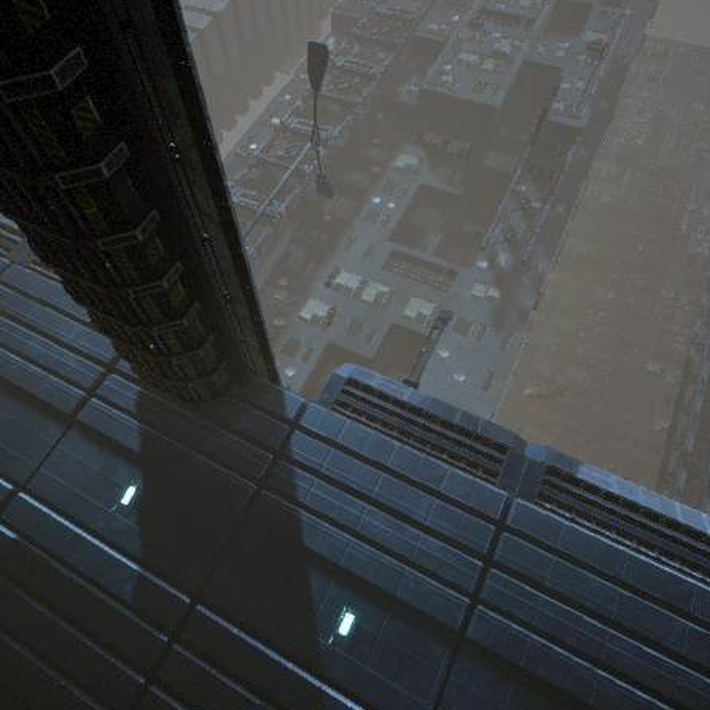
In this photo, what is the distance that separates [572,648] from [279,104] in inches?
1702

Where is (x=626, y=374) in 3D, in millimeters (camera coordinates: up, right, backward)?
(-2227, 28666, -57690)

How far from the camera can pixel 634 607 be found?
12.4m

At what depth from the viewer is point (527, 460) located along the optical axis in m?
14.4

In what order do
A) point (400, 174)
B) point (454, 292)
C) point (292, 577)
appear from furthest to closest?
point (400, 174) → point (454, 292) → point (292, 577)

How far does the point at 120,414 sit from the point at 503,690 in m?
12.0

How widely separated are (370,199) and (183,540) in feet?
99.0

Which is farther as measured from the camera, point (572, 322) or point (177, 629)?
point (572, 322)

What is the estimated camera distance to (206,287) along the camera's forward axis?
10451mm

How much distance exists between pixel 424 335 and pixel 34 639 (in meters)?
25.4

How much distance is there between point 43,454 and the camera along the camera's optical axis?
45.7 feet

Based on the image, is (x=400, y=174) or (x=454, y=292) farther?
(x=400, y=174)

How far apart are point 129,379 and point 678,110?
90.3 meters

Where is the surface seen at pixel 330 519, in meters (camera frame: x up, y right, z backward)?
(-4.29, -0.69, -13.14)

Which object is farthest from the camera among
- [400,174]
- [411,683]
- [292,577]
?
[400,174]

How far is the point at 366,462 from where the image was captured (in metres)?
14.1

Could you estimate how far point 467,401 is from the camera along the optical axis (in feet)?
99.3

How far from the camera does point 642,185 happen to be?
70704 mm

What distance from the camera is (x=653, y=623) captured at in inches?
481

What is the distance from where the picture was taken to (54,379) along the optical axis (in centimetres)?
1484

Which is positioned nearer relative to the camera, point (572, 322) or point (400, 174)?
point (400, 174)

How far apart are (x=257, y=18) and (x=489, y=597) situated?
62346mm

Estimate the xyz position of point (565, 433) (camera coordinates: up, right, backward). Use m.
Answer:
(-8.35, 21.77, -55.77)
